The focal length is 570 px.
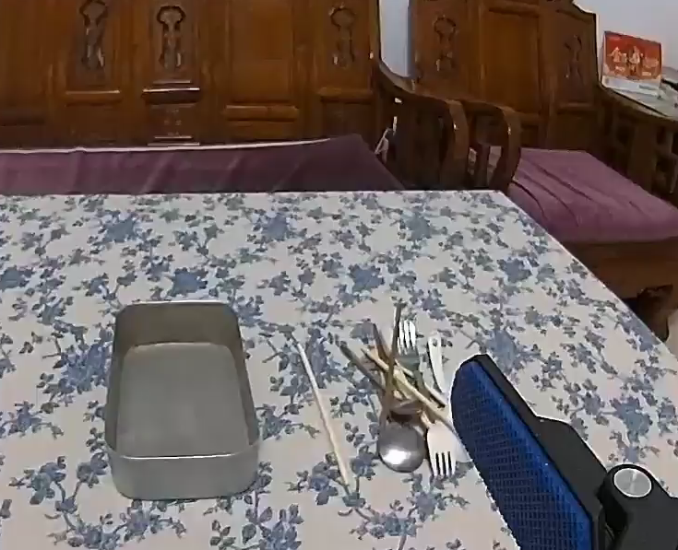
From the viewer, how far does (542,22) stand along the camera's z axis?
164.4 centimetres

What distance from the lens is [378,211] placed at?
94.4cm

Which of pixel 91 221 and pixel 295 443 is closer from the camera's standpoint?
pixel 295 443

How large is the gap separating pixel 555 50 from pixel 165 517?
70.47 inches

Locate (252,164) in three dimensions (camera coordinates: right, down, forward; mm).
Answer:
(-211, -271, 1363)

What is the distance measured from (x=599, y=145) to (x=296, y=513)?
5.668 feet

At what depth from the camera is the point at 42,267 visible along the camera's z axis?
68.0cm

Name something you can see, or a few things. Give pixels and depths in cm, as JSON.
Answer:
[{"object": "carved wooden sofa", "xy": [74, 57], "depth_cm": 135.2}, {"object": "empty rectangular metal tray", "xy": [180, 402], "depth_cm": 51.6}, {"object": "single pale chopstick", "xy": [324, 412], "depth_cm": 53.3}]

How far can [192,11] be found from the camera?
1402 mm

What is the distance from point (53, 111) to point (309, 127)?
2.395ft

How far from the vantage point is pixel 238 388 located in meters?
0.55

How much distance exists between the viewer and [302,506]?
43.7cm

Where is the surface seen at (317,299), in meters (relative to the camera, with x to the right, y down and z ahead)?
(-0.026, 0.031, 0.702)

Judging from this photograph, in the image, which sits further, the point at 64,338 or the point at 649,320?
the point at 649,320

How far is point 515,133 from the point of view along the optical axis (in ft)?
3.69

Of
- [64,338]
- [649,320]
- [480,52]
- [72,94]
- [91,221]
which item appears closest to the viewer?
[64,338]

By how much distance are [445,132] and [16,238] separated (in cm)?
84.4

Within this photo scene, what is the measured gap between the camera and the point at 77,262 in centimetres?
70.1
